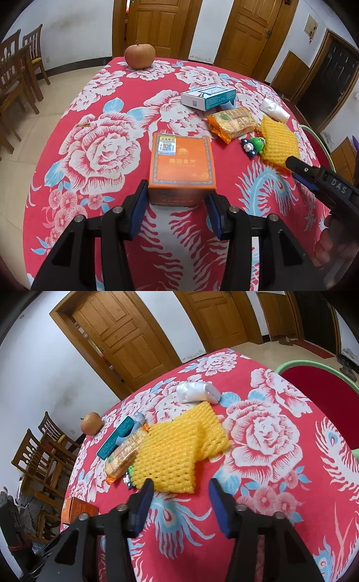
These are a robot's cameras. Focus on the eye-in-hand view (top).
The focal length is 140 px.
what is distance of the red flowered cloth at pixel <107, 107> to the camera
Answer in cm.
Around 18.2 cm
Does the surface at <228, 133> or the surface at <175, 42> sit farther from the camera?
The surface at <175, 42>
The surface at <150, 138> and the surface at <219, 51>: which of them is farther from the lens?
The surface at <219, 51>
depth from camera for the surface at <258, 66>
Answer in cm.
Around 173.4 cm
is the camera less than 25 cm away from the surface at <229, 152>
Yep
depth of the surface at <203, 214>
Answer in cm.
Around 12.0 cm
